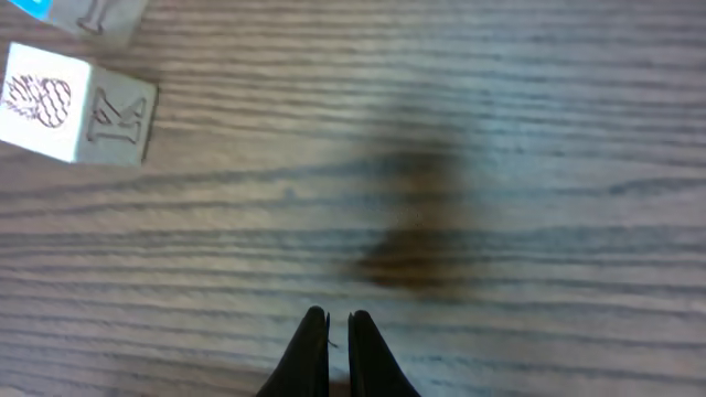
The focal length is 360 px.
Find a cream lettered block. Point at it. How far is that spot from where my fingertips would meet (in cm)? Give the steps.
Where the fingertips would meet: pixel (349, 328), depth ≈ 9.5 cm
Cream lettered block: pixel (77, 108), depth ≈ 10.7 cm
Ahead = object depth - fingertip depth = 10.7 - 9.5 = 1.2 cm
Right of the fingertips ≈ -8.2 cm
Down from the fingertips ≈ -6.1 cm
Distance = √(ahead² + right² + down²) = √(1.2² + (-8.2)² + (-6.1)²) = 10.3 cm
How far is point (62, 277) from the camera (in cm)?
14.7
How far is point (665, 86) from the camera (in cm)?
10.1
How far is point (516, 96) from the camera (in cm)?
10.9
